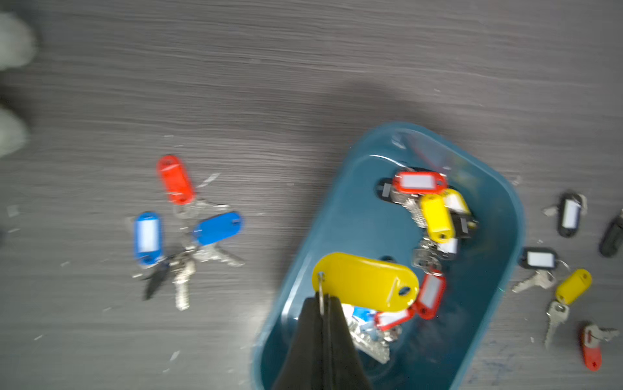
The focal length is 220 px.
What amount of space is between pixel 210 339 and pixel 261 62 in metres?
0.276

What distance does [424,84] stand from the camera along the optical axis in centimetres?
23.9

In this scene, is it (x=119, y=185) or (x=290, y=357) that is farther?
(x=119, y=185)

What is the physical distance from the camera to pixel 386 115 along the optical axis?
23.7 centimetres

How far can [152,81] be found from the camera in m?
0.218

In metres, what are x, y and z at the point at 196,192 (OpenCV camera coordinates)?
(-0.123, 0.004, 0.224)

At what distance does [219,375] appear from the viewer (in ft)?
0.754

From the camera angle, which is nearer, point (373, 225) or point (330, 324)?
point (330, 324)

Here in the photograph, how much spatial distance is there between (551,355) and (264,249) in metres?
0.360

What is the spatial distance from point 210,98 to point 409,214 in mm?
238

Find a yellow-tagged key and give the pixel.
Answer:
(366,282)

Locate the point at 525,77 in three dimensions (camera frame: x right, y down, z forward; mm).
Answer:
(239, -118, 248)

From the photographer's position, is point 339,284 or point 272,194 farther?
point 272,194

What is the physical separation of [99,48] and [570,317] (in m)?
0.589

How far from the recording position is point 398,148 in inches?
8.58

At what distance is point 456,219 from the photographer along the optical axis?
0.723 feet

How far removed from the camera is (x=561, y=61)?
251 millimetres

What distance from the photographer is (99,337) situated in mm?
220
